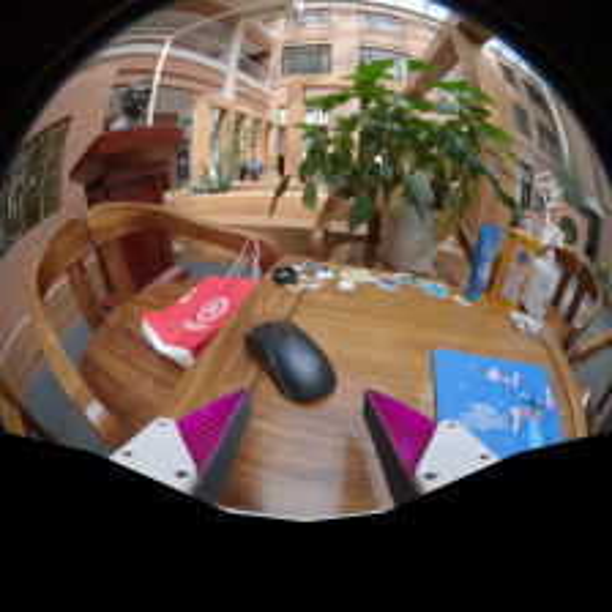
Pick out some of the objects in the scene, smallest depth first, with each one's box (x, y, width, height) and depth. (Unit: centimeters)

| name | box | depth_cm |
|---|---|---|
| black computer mouse | [243, 320, 93, 84] | 23.6 |
| blue tube | [464, 224, 36, 77] | 33.8 |
| wooden chair | [79, 202, 202, 232] | 40.4 |
| small black object | [273, 268, 25, 16] | 41.6 |
| sticker | [423, 281, 25, 17] | 43.9 |
| sticker | [377, 273, 25, 17] | 44.7 |
| sticker | [393, 273, 30, 14] | 46.1 |
| red paper bag | [142, 276, 115, 93] | 47.4 |
| potted plant | [295, 60, 221, 213] | 65.0 |

